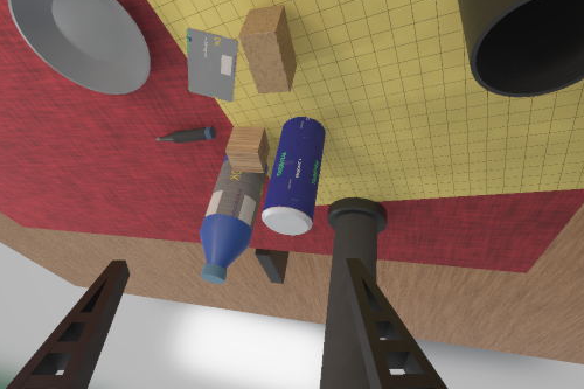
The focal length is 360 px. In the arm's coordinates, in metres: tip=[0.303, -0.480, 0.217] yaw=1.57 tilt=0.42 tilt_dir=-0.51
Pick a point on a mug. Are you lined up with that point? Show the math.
Mug: pixel (541, 27)
Spot straight below the gripper: above the picture
Error right in the picture ~ 0.160 m
Error up in the picture ~ -0.027 m
Picture right, in the arm's axes = (cos(yaw), sin(yaw)) = (cos(1.57), sin(1.57)) = (0.001, 1.000)
Picture up, in the arm's axes = (-sin(yaw), cos(yaw)) = (-1.000, 0.001)
Move = error right * picture right + error up * picture up = 0.160 * (0.001, 1.000) + (-0.027) * (-1.000, 0.001) = (0.027, 0.160) m
New position = tip + move = (0.303, -0.480) + (0.027, 0.160) = (0.330, -0.320) m
Distance to move = sqrt(0.027**2 + 0.160**2) = 0.162 m
Lined up (within 0.02 m)? 0.162 >= 0.02, so no
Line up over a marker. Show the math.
Marker: pixel (190, 134)
Spot straight below the gripper: above the picture
Error right in the picture ~ -0.143 m
Error up in the picture ~ -0.235 m
Picture right, in the arm's axes = (cos(yaw), sin(yaw)) = (cos(1.57), sin(1.57)) = (0.001, 1.000)
Picture up, in the arm's axes = (-sin(yaw), cos(yaw)) = (-1.000, 0.001)
Move = error right * picture right + error up * picture up = -0.143 * (0.001, 1.000) + (-0.235) * (-1.000, 0.001) = (0.235, -0.143) m
New position = tip + move = (0.303, -0.480) + (0.235, -0.143) = (0.538, -0.623) m
Distance to move = sqrt(0.235**2 + (-0.143)**2) = 0.275 m
Already lined up (within 0.02 m)? 0.275 >= 0.02, so no
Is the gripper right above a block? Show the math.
Block: pixel (248, 148)
Spot straight below the gripper: above the picture
Error right in the picture ~ -0.058 m
Error up in the picture ~ -0.216 m
Picture right, in the arm's axes = (cos(yaw), sin(yaw)) = (cos(1.57), sin(1.57)) = (0.001, 1.000)
Picture up, in the arm's axes = (-sin(yaw), cos(yaw)) = (-1.000, 0.001)
Move = error right * picture right + error up * picture up = -0.058 * (0.001, 1.000) + (-0.216) * (-1.000, 0.001) = (0.216, -0.058) m
New position = tip + move = (0.303, -0.480) + (0.216, -0.058) = (0.519, -0.538) m
Distance to move = sqrt(0.216**2 + (-0.058)**2) = 0.224 m
Lined up (within 0.02 m)? 0.224 >= 0.02, so no
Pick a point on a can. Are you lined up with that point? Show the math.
Can: pixel (294, 176)
Spot straight below the gripper: above the picture
Error right in the picture ~ 0.005 m
Error up in the picture ~ -0.181 m
Picture right, in the arm's axes = (cos(yaw), sin(yaw)) = (cos(1.57), sin(1.57)) = (0.001, 1.000)
Picture up, in the arm's axes = (-sin(yaw), cos(yaw)) = (-1.000, 0.001)
Move = error right * picture right + error up * picture up = 0.005 * (0.001, 1.000) + (-0.181) * (-1.000, 0.001) = (0.181, 0.005) m
New position = tip + move = (0.303, -0.480) + (0.181, 0.005) = (0.484, -0.475) m
Distance to move = sqrt(0.181**2 + 0.005**2) = 0.181 m
Lined up (within 0.02 m)? 0.181 >= 0.02, so no
